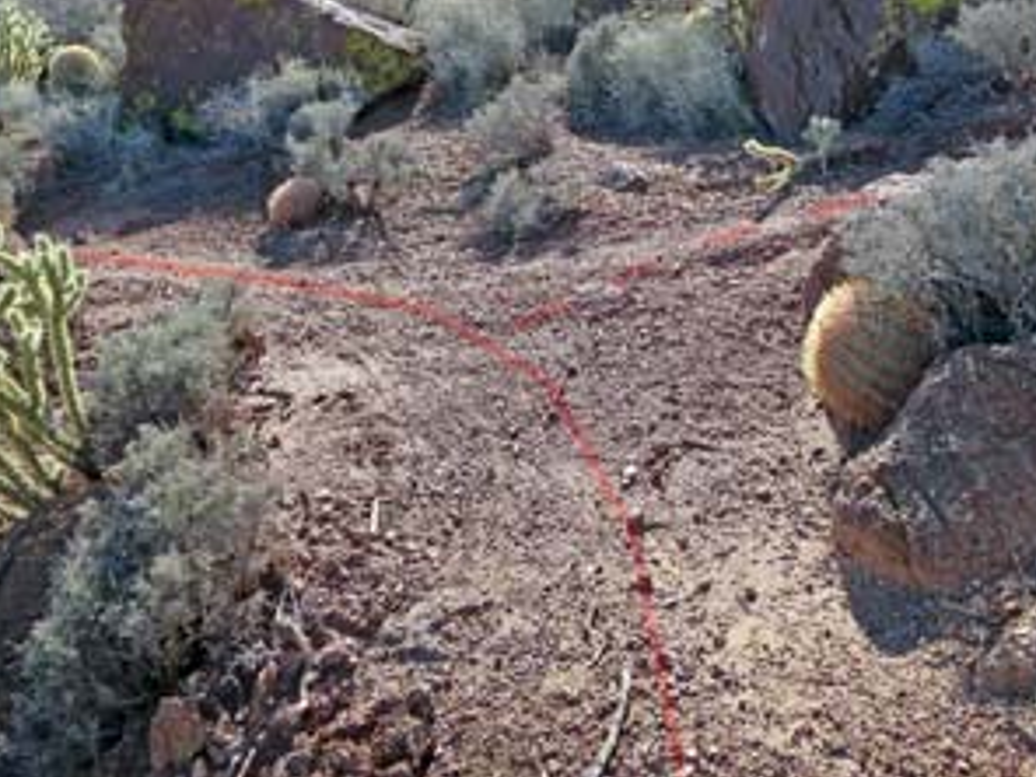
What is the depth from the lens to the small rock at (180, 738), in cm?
409.0
